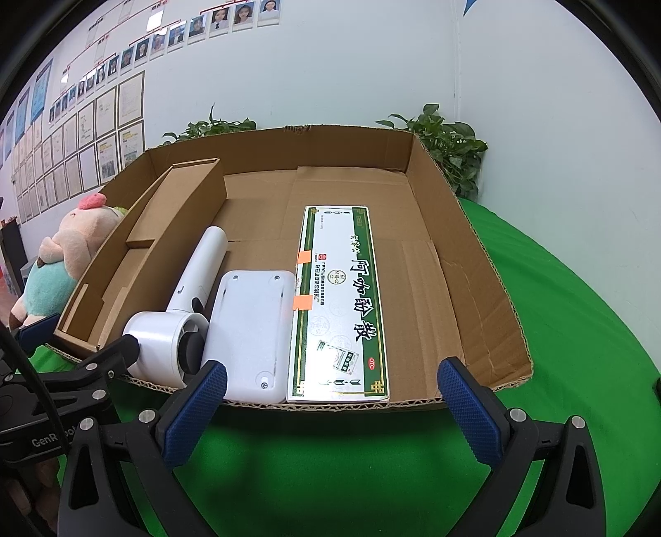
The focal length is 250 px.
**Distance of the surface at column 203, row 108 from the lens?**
I'd say 91.5 cm.

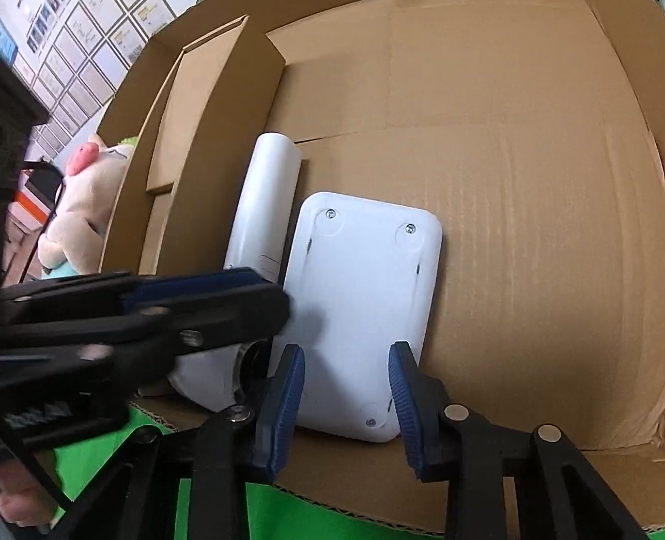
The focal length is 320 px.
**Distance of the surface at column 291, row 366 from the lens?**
I'd say 10.1 cm.

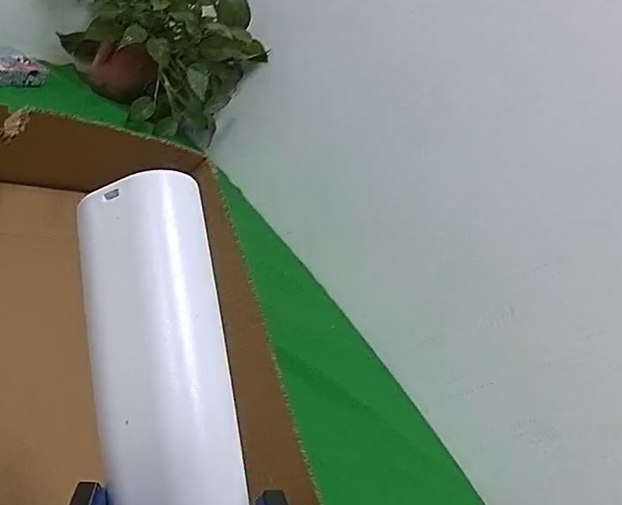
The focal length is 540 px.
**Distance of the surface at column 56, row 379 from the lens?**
I'd say 29.2 cm.

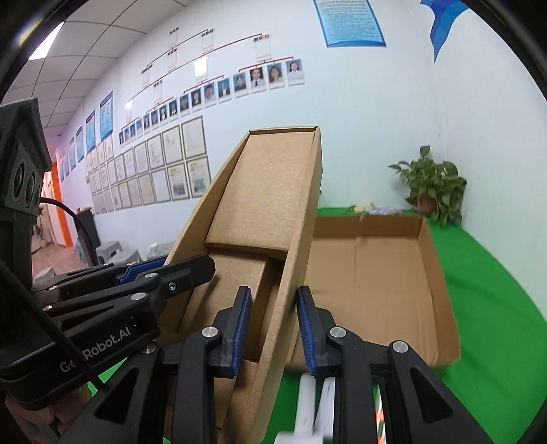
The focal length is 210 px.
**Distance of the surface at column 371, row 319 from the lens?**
I'd say 41.7 cm.

